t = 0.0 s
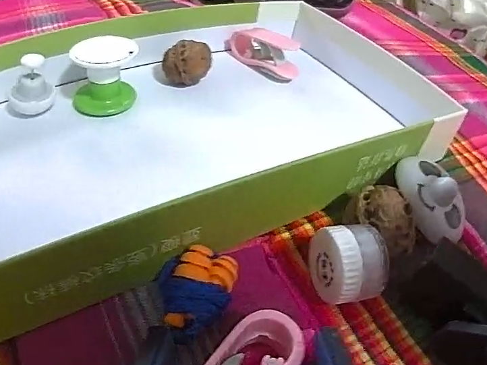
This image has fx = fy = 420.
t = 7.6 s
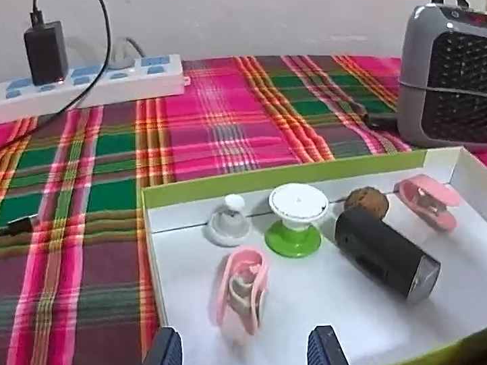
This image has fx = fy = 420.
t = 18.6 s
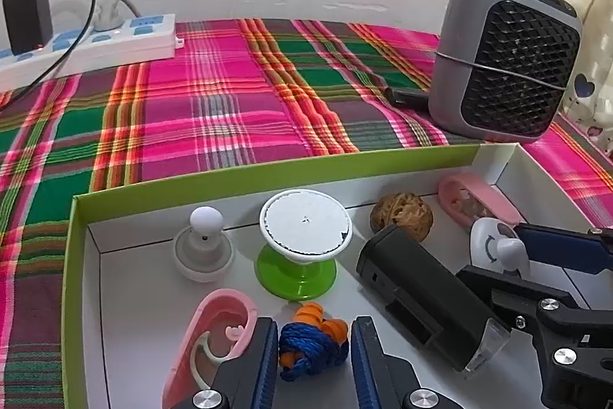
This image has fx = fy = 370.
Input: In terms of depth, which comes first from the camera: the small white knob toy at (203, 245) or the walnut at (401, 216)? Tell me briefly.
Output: The small white knob toy is closer to the camera.
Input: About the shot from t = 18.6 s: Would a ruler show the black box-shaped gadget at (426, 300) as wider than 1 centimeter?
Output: Yep.
